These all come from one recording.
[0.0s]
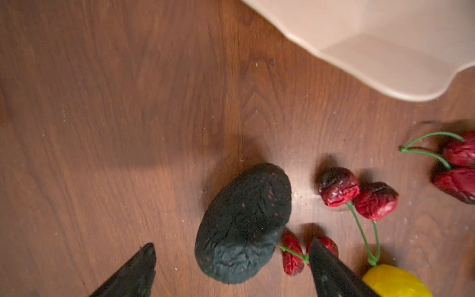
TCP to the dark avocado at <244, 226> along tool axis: 16 mm
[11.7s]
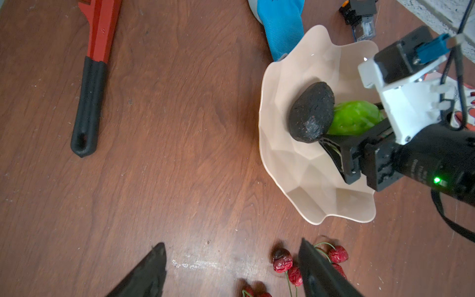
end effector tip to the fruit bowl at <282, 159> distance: 178 mm
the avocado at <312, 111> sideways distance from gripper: Right 109 mm
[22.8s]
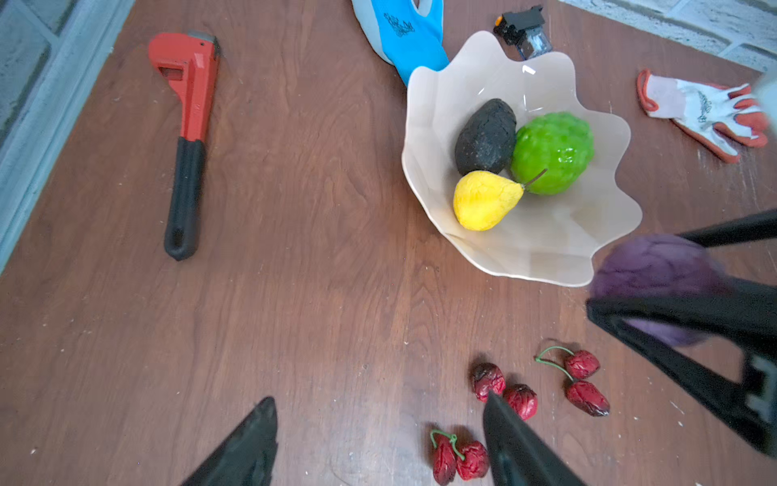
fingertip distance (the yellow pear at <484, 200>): 205 mm
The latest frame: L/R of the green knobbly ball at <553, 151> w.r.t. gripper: Right
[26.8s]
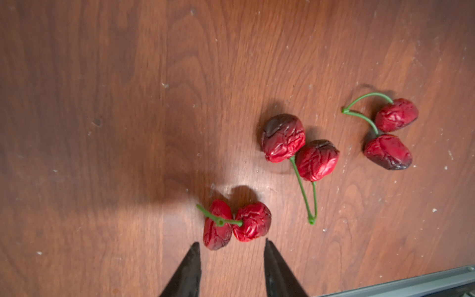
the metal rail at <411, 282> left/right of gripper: Right
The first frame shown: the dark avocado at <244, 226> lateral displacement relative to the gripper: Right 8 mm
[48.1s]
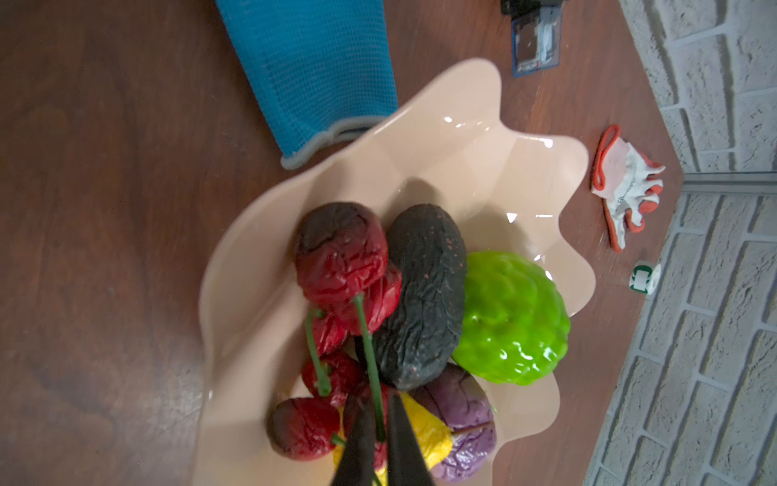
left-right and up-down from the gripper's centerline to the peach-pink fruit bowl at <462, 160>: Right 44 mm, then up 64 mm
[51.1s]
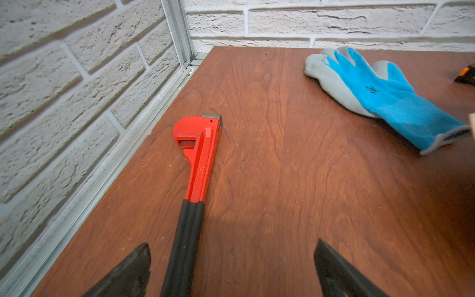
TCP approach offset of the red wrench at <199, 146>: 119 mm
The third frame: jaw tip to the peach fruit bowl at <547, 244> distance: 257 mm
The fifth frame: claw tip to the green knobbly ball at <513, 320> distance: 88 mm
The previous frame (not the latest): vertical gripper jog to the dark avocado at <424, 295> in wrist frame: Up 15 mm
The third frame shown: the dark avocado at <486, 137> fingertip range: 253 mm
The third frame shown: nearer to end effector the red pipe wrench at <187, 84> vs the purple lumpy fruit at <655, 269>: The purple lumpy fruit
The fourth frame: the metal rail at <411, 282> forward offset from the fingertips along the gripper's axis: 81 mm
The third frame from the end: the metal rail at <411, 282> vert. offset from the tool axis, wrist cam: Down 191 mm
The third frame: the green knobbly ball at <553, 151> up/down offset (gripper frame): Up 51 mm
